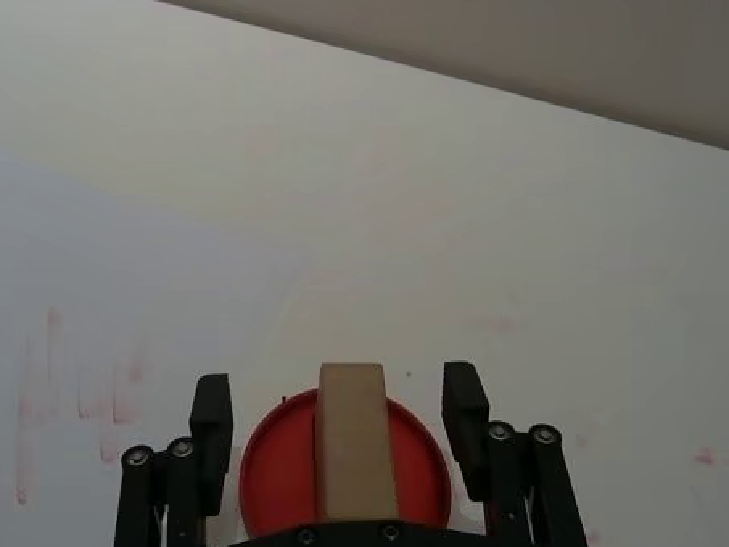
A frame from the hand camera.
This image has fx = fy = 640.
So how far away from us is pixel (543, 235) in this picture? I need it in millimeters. 309 millimeters
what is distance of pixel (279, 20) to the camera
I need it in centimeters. 40.6 centimeters
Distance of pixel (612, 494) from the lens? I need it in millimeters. 225 millimeters
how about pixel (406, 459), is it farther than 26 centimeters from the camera nope
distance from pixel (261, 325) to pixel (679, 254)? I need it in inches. 8.2 inches
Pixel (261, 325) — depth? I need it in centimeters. 24.5 centimeters
